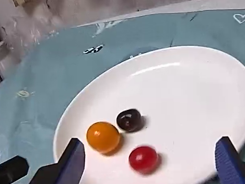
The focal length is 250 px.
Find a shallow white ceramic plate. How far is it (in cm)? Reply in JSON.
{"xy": [195, 73], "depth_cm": 34.9}
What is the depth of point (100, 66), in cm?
47.0
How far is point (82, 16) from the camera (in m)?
1.261
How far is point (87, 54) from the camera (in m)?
0.530
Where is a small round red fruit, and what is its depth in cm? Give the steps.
Position in the image: (142, 158)
Edges: (133, 149), (155, 171)
Span in the image = √((155 − 133)² + (171 − 149)²) = 31 px
True span ≈ 3.1 cm
Depth = focal length × true span / span in the image = 250 × 3.1 / 31 = 25.0 cm
